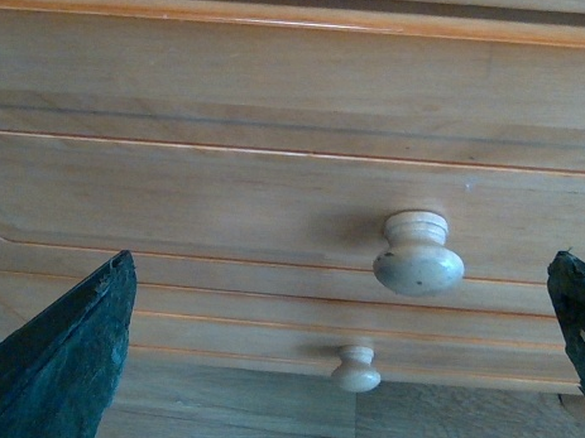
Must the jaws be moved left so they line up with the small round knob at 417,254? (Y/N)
N

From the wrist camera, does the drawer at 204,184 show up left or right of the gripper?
Left, I think.

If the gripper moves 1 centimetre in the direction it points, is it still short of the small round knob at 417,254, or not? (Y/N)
Y

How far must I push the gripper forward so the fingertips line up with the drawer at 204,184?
4.0 centimetres more.

